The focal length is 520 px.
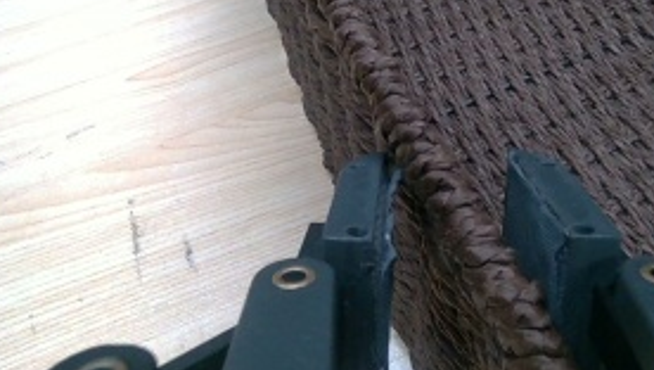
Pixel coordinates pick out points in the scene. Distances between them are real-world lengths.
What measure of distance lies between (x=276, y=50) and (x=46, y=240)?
144mm

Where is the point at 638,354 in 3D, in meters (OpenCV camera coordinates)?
(0.037, 0.020, 0.057)

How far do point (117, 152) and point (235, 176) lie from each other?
6.4cm

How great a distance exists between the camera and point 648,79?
224 millimetres

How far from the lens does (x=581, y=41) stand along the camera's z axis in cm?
24.3

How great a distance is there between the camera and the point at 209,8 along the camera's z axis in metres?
0.320

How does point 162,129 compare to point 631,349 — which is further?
point 162,129

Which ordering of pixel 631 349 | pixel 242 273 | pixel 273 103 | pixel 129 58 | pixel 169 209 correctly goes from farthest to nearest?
pixel 129 58 → pixel 273 103 → pixel 169 209 → pixel 242 273 → pixel 631 349

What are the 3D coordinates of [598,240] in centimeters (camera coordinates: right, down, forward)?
(3.9, 0.8, 6.9)

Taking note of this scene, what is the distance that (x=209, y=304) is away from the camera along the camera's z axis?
21.3 cm

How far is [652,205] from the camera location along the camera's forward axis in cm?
18.9

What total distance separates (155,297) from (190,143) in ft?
0.257

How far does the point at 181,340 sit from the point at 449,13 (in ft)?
0.664

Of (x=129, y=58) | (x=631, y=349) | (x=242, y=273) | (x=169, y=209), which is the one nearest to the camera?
(x=631, y=349)

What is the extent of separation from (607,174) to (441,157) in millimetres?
145

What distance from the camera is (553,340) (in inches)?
2.67

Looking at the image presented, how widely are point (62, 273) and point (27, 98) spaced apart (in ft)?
0.386

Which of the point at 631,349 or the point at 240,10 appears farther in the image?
the point at 240,10

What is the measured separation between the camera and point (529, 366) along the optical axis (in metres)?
0.067

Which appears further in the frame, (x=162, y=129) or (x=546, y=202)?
(x=162, y=129)

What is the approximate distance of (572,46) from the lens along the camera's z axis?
0.242 meters

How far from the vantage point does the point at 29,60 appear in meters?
0.315

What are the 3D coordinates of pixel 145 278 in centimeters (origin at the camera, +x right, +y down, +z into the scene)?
(-7.3, 3.8, 22.4)
